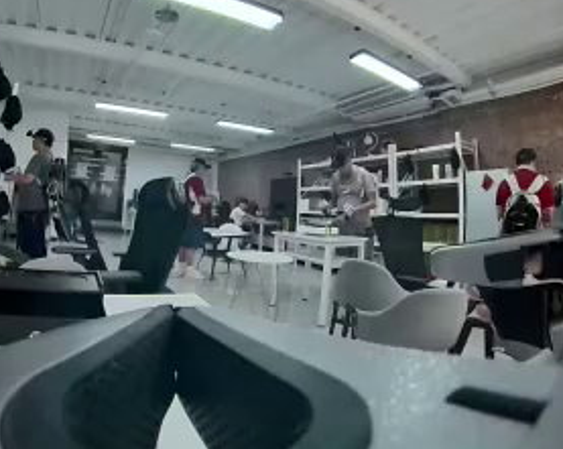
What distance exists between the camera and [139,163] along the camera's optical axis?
14.368ft

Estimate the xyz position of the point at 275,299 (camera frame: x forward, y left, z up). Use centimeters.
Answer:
(316.2, 4.4, -74.5)

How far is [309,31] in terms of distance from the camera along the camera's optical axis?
9.581ft

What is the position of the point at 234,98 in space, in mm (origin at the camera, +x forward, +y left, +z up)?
(4514, 651, 1953)

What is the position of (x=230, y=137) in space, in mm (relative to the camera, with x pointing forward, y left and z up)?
(4857, 782, 1417)

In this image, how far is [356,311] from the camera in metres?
1.344

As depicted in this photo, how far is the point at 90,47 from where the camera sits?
99.98 inches

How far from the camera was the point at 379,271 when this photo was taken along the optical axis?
1570 millimetres

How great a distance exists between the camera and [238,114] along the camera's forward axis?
15.525ft

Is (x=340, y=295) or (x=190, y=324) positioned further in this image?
(x=340, y=295)

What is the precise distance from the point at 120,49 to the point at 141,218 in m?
2.561

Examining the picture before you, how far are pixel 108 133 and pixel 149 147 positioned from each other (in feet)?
2.472

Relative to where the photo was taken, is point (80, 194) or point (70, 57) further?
point (70, 57)

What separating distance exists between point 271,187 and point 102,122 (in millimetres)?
2962

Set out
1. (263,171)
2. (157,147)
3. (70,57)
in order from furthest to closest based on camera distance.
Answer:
(263,171) → (157,147) → (70,57)

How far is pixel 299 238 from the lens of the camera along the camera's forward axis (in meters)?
2.978

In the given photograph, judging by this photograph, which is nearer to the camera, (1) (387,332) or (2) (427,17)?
(1) (387,332)

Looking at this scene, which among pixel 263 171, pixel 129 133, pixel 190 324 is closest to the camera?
pixel 190 324

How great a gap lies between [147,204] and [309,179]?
3778 mm

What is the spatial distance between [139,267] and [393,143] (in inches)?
172.24

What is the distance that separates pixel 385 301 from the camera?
5.049ft

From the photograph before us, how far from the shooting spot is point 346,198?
127.35 inches

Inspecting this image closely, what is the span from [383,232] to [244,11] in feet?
6.342
